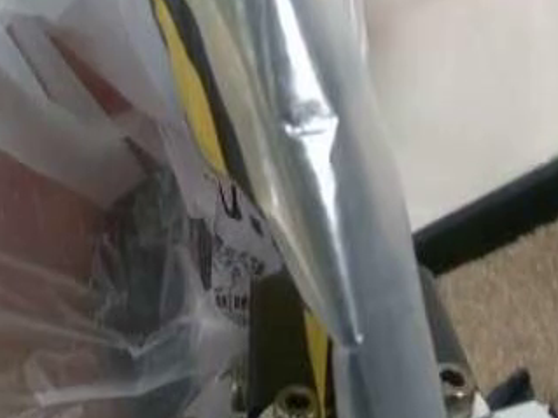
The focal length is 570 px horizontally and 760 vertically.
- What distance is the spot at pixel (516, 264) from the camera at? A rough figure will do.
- 20 in
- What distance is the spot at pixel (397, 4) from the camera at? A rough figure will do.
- 16 in
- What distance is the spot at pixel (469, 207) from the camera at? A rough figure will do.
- 20 in
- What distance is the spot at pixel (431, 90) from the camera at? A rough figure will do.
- 18 in
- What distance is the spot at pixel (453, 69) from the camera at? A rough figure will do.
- 17 in
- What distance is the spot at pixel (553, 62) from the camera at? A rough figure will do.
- 17 in
